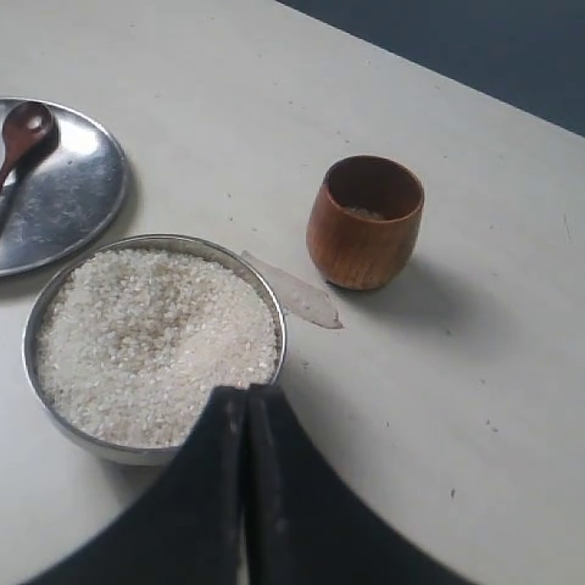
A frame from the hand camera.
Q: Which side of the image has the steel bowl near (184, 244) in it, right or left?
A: left
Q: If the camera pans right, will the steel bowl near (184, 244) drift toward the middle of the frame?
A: no
